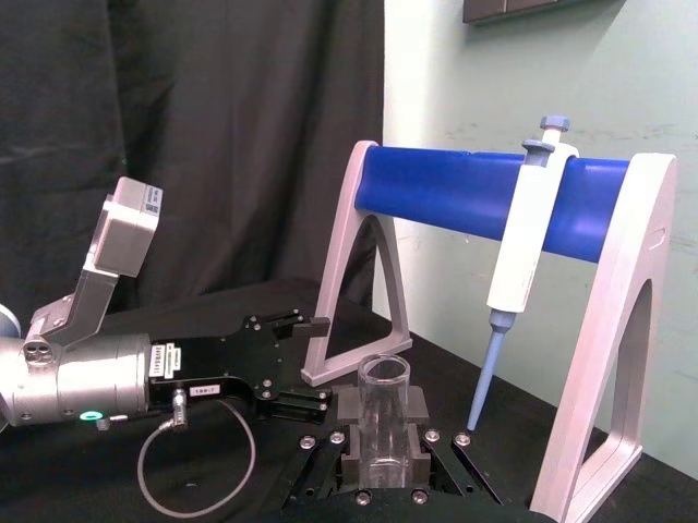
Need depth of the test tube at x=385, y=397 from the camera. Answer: Maybe 13.6cm.
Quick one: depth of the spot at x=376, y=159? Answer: It's 45.3cm away.
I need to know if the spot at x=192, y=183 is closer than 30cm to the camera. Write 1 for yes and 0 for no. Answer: 0
